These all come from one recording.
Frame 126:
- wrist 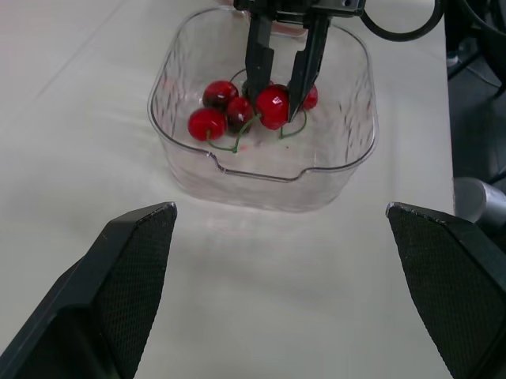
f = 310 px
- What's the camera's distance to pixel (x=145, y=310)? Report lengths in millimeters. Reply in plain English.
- Around 74 mm.
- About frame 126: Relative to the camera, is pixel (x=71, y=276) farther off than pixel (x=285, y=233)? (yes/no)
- No.
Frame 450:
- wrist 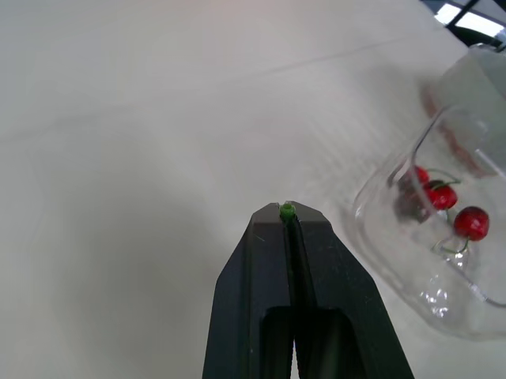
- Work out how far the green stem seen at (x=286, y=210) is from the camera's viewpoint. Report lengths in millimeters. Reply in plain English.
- That's 82 mm.
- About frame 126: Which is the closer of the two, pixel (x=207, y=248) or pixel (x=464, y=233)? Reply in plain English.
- Pixel (x=464, y=233) is closer.
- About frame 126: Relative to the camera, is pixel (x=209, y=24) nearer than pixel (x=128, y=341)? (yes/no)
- No.
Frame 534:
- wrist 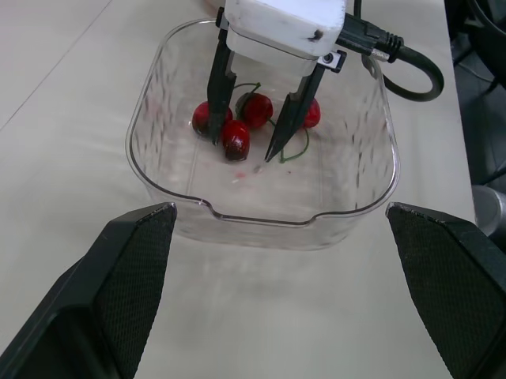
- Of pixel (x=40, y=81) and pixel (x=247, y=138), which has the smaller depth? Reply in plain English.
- Pixel (x=247, y=138) is in front.
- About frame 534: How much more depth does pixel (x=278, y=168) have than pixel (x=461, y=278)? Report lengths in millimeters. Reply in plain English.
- Something like 188 mm.
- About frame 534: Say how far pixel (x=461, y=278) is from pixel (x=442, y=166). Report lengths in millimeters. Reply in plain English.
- Just about 244 mm.
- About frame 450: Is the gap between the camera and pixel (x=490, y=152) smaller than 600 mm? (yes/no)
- Yes.
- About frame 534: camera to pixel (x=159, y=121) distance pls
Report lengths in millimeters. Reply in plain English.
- It's about 233 mm away.
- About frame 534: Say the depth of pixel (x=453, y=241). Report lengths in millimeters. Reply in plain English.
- Looks like 69 mm.
